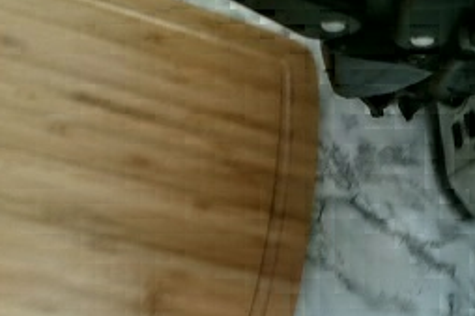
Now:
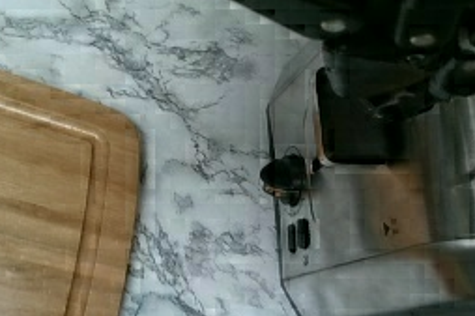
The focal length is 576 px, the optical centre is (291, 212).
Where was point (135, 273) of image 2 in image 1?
[318, 178]
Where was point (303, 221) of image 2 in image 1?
[470, 114]
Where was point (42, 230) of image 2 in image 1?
[247, 135]
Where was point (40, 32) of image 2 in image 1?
out of view
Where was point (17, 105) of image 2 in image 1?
[221, 37]
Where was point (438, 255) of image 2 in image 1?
out of view
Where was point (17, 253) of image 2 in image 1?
[231, 152]
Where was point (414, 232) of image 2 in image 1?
out of view
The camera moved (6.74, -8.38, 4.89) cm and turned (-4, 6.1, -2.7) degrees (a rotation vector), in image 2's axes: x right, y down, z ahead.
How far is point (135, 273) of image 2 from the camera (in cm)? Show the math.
Match in image 1: (318, 178)
Lens distortion: small
With the camera's turn undone = (318, 178) rotated by (4, -6.1, 2.7) degrees = (259, 137)
Disparity in y = 137 - 273 = -136 px
Pixels from centre = 137 - 212 = -75 px
Depth = (focal length * move down - pixels from centre * move ahead) / disparity = (576 * (-8.38) - (-75) * 4.89) / (-136) = (-4826.88 - (-366.75)) / (-136) = -4460.13 / (-136) = 32.8 cm
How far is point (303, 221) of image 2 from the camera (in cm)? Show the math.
Match in image 1: (470, 114)
Lens distortion: small
With the camera's turn undone = (470, 114) rotated by (4, -6.1, 2.7) degrees = (412, 82)
Disparity in y = 82 - 221 = -139 px
Pixels from centre = 82 - 212 = -130 px
Depth = (focal length * move down - pixels from centre * move ahead) / disparity = (576 * (-8.38) - (-130) * 4.89) / (-139) = (-4826.88 - (-635.7)) / (-139) = -4191.18 / (-139) = 30.2 cm
